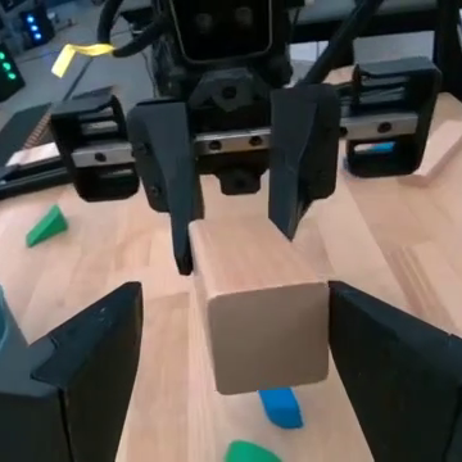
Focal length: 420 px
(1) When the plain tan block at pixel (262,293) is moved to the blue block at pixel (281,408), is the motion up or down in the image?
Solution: down
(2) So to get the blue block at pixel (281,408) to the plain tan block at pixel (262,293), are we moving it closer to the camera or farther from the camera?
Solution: closer
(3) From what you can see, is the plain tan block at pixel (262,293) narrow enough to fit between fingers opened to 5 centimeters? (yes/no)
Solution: yes
